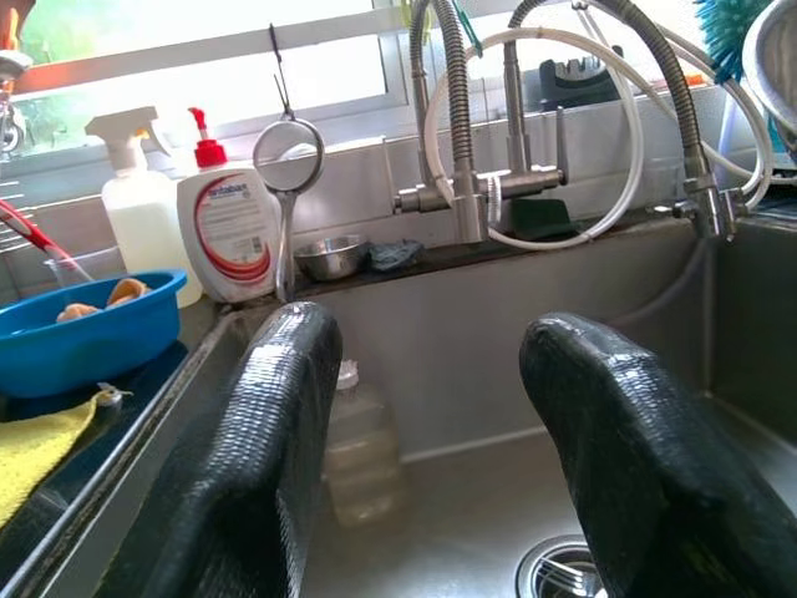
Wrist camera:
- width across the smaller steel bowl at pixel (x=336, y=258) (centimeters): 7.4
